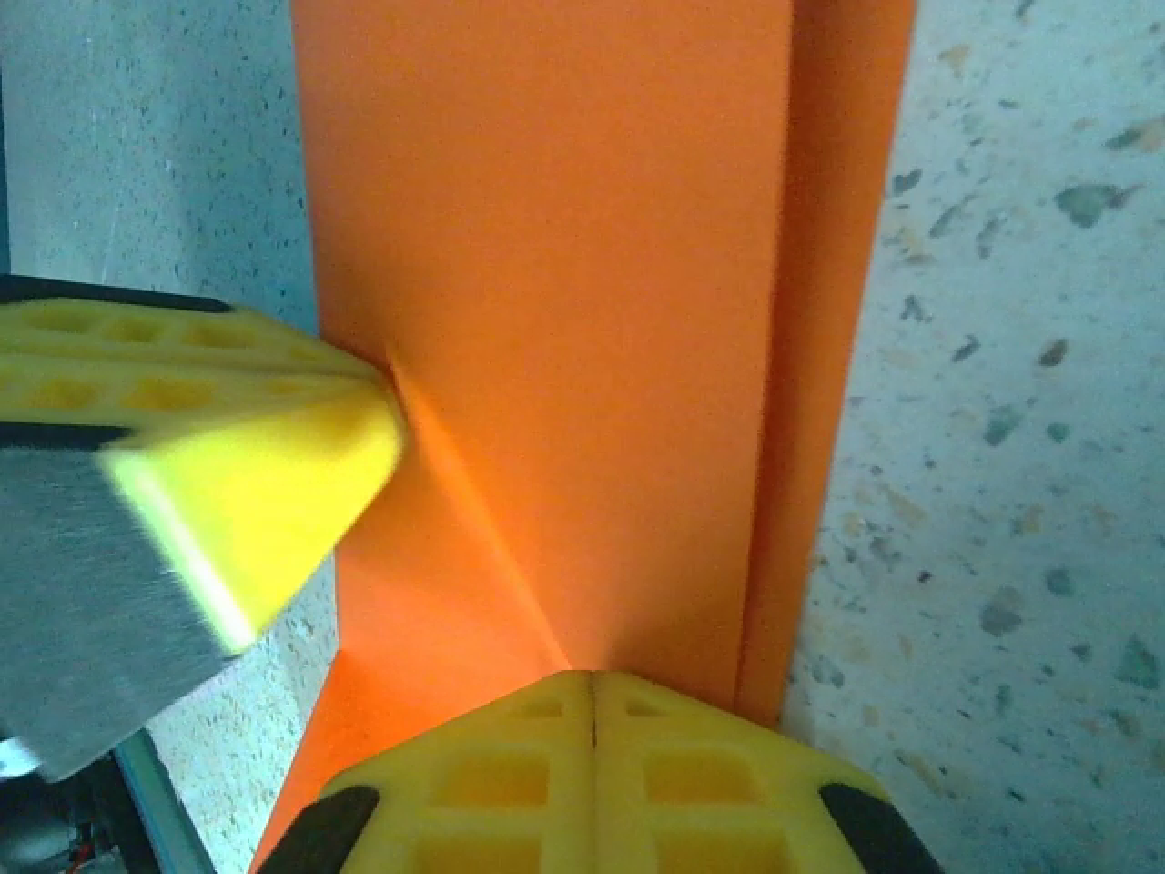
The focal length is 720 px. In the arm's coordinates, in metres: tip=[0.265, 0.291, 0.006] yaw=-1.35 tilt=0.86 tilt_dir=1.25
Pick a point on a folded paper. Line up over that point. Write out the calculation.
Folded paper: at (583, 310)
Where the gripper would land: (617, 699)
Gap right in the image ≈ 0.001 m
Gap up in the image ≈ 0.051 m
Image right, in the arm's axes = (cos(yaw), sin(yaw)) = (cos(-1.35), sin(-1.35)) = (0.219, -0.976)
Image up, in the arm's axes = (-sin(yaw), cos(yaw)) = (0.976, 0.219)
Move = gap right · image right + gap up · image up = 0.001 · (0.219, -0.976) + 0.051 · (0.976, 0.219) = (0.050, 0.010) m
Goal = tip + move = (0.265, 0.291) + (0.050, 0.010) = (0.315, 0.301) m
Length of the move = √(0.050² + 0.010²) = 0.051 m
Lined up already (within 0.02 m)? 0.051 ≥ 0.02, so no
